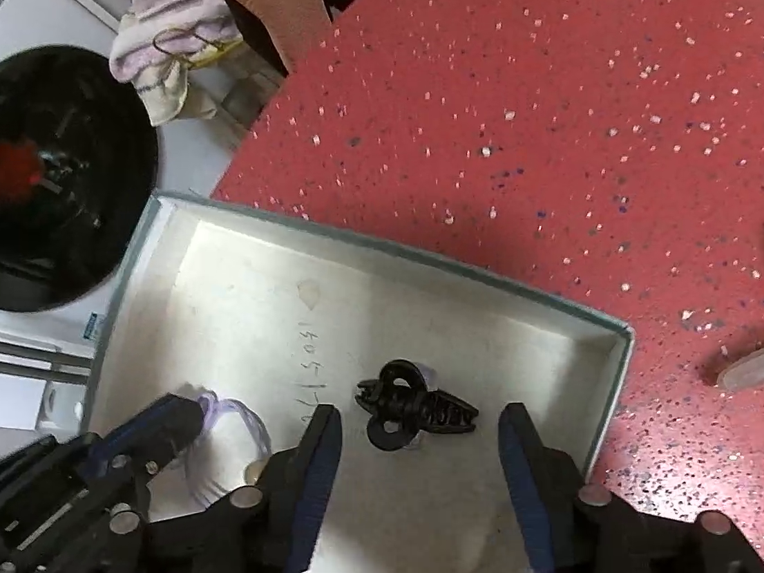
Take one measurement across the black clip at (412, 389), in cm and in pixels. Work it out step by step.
Physical size ≈ 2.2 cm
Opposite edges: (406, 360), (422, 430)
Apparent size = √((422 - 406)² + (430 - 360)²) = 72 px
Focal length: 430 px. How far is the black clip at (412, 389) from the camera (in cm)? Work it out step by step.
Distance from the camera = focal length · physical size / apparent size = 430 · 2.2 / 72 = 13.1 cm
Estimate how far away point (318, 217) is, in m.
0.182
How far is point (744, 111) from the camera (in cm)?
13.2
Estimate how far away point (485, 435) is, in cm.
13.8
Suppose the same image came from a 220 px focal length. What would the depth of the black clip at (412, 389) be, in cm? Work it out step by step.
Distance from the camera = focal length · physical size / apparent size = 220 · 2.2 / 72 = 6.7 cm
